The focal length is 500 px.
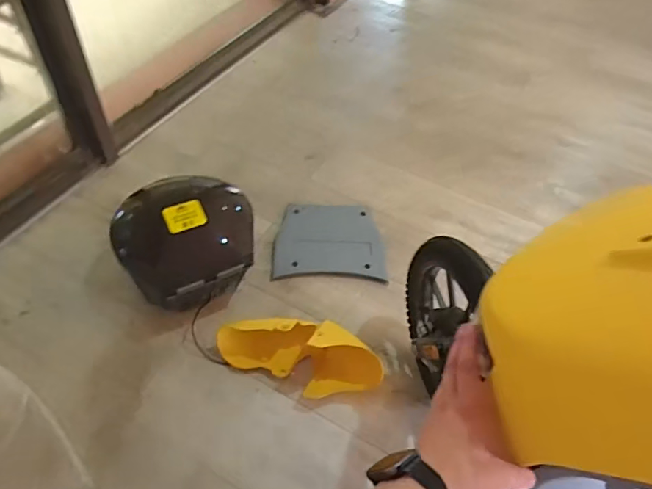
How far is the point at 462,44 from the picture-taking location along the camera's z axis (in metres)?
2.09

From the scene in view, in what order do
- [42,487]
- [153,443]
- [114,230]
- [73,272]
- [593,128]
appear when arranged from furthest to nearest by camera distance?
1. [593,128]
2. [73,272]
3. [114,230]
4. [153,443]
5. [42,487]

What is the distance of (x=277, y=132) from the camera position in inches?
72.23

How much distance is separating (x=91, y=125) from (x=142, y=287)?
0.50 meters

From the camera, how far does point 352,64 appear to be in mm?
2029

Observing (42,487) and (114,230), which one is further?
(114,230)

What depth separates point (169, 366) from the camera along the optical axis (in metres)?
1.05

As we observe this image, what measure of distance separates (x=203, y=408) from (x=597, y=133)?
5.137 ft

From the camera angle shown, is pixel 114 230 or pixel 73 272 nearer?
pixel 114 230

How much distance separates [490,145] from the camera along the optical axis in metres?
1.64

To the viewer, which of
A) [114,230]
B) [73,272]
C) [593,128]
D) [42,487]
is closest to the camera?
[42,487]

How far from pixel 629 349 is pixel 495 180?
1252mm

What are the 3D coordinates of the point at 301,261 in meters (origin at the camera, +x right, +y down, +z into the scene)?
(-0.061, 0.041, 1.249)

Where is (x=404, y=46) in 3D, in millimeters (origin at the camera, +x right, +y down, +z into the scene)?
(334, -838, 2129)

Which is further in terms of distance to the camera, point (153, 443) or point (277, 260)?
point (277, 260)

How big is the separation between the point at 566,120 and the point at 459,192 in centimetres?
58.2

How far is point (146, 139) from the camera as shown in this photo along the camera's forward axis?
1516mm

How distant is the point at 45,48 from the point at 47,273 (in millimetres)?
539

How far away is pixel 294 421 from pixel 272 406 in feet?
0.18

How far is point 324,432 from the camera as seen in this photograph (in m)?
0.98

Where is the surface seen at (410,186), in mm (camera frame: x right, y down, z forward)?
(258, -177, 1544)

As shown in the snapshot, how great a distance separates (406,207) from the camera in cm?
149.7

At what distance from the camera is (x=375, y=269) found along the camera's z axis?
1255 millimetres
